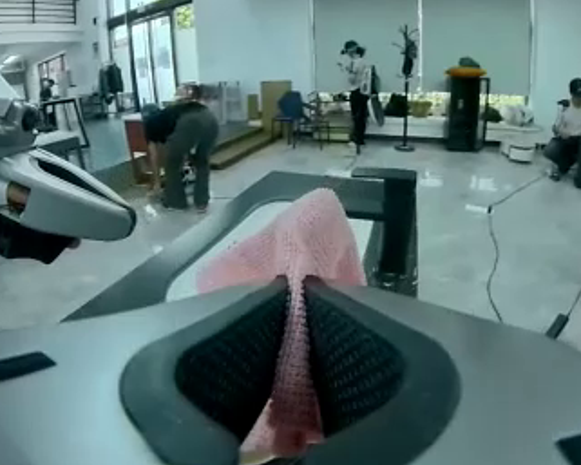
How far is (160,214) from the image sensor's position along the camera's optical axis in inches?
83.20

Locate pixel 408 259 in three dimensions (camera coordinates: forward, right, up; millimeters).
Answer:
(438, 190, -51)

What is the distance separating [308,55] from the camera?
3.411 metres

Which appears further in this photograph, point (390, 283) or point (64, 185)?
point (390, 283)

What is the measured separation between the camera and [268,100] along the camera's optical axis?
12.592 ft

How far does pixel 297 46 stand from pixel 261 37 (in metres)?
0.621

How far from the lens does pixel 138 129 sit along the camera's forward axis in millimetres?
2271

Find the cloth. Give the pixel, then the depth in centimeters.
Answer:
(288,239), 12.0 centimeters

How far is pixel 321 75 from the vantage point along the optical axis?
3.571 meters

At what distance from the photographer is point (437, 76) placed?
313.0 centimetres

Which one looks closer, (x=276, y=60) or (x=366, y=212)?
(x=366, y=212)

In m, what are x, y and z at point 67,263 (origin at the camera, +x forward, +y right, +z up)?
(1.571, -1.434, -0.293)

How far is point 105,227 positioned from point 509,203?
2.717 metres

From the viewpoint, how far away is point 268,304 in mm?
102

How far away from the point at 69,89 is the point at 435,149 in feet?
22.450

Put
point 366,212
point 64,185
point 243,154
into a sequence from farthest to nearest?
point 243,154, point 366,212, point 64,185

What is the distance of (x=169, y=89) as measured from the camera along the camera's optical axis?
4338mm

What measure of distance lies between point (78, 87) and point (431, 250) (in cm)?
658.3
